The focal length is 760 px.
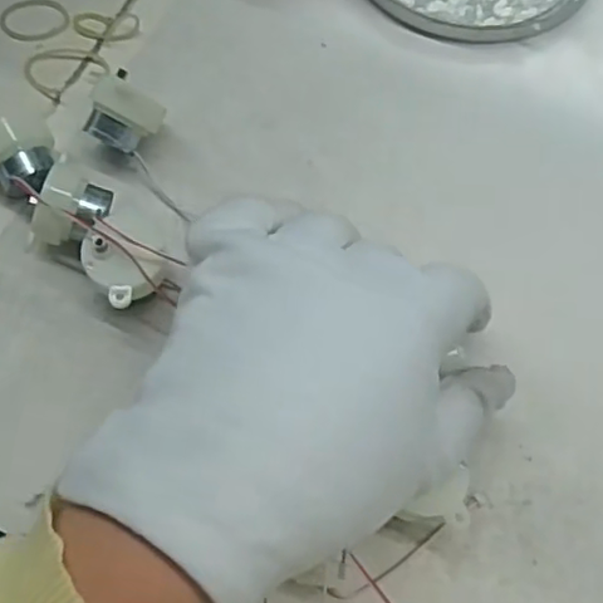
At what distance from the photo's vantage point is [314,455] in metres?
0.187

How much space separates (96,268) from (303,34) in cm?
16.1

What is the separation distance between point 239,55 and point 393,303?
7.50 inches

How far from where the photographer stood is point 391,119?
0.348 metres

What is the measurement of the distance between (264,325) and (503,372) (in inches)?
4.02

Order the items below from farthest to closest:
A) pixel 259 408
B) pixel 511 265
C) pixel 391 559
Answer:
pixel 511 265 → pixel 391 559 → pixel 259 408

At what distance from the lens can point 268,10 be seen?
36.9 cm

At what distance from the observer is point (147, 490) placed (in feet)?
0.575

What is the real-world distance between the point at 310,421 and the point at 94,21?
0.260 meters

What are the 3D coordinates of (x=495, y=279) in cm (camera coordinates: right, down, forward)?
(7.8, -0.9, 31.2)

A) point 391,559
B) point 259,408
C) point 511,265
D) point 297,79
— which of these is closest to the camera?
point 259,408

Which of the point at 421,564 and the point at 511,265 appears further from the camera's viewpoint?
the point at 511,265

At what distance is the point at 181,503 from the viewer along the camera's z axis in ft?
0.568

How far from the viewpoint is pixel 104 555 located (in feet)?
0.582

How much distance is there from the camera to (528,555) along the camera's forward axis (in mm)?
272

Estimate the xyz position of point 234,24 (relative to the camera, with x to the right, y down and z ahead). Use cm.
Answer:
(-3.3, -13.4, 36.5)

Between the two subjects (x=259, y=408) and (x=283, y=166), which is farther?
(x=283, y=166)

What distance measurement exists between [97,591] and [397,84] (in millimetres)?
262

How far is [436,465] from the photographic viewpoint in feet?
0.737

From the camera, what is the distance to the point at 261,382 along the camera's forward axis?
0.192 m

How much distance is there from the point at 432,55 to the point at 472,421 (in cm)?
19.0

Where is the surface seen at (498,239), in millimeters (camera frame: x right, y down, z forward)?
(81, -26, 320)

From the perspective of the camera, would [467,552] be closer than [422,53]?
Yes
